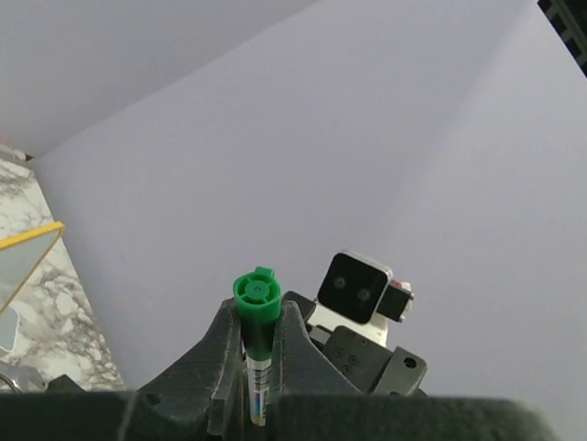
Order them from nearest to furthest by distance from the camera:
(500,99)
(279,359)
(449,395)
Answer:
(279,359), (449,395), (500,99)

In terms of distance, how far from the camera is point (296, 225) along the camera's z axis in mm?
821

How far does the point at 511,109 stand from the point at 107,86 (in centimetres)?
68.7

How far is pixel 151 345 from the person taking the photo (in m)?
0.824

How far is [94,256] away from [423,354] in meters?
0.616

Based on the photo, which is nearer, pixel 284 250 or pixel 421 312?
pixel 421 312

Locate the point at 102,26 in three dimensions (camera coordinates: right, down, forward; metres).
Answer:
(-0.278, -0.281, 0.687)

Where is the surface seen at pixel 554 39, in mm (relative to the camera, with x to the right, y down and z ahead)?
(435, -300, 801)

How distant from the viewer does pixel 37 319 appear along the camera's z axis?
651 mm

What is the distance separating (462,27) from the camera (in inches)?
32.52

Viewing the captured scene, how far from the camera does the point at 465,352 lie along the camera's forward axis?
0.747 m

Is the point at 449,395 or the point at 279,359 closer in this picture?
the point at 279,359

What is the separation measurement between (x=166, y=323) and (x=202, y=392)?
797mm

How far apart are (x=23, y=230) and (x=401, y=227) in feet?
2.022

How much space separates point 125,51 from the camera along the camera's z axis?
0.756 metres

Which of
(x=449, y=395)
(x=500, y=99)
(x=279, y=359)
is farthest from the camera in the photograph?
(x=500, y=99)

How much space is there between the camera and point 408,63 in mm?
831

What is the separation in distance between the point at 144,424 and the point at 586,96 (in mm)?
917

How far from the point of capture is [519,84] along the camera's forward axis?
79.7 centimetres

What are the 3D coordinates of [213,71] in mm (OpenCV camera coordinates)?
(-150, -276, 885)

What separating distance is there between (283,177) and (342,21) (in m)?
0.300

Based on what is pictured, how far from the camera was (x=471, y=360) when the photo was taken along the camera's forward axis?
743mm
